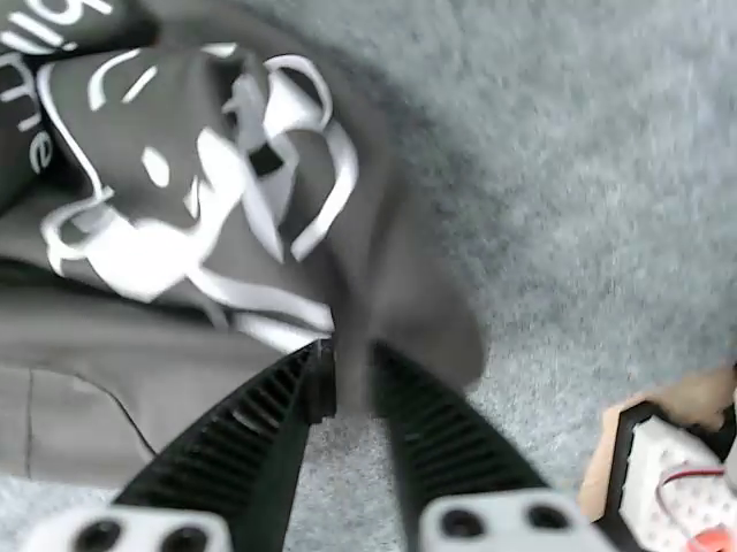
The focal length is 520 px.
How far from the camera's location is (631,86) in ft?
0.607

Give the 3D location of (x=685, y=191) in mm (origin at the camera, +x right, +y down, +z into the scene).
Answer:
(123, -29, 196)

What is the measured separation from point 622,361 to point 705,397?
41mm

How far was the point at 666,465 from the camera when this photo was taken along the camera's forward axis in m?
0.217

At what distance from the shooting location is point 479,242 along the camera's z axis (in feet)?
0.672

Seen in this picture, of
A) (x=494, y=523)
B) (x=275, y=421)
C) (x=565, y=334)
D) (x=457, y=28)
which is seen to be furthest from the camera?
(x=565, y=334)

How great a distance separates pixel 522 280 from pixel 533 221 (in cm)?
2.4

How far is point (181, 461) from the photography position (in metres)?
0.088

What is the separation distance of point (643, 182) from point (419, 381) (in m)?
0.138

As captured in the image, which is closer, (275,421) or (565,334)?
(275,421)

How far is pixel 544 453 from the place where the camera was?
23.4 cm

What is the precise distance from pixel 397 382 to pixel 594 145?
13.2 cm

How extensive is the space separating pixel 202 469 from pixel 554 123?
16.6 cm

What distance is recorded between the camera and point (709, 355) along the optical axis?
0.713 ft

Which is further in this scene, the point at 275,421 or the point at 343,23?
the point at 343,23

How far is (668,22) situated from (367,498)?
0.226 metres

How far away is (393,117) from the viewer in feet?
0.624

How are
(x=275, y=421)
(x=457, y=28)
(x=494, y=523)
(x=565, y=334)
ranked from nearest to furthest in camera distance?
(x=494, y=523)
(x=275, y=421)
(x=457, y=28)
(x=565, y=334)

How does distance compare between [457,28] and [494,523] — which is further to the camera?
[457,28]

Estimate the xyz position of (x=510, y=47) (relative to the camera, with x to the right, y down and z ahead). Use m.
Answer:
(0.054, -0.077, 0.182)

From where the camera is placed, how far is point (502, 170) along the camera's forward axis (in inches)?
7.70

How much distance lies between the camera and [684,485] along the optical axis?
0.216 meters

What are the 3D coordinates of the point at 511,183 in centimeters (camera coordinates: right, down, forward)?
(5.9, -3.3, 19.7)
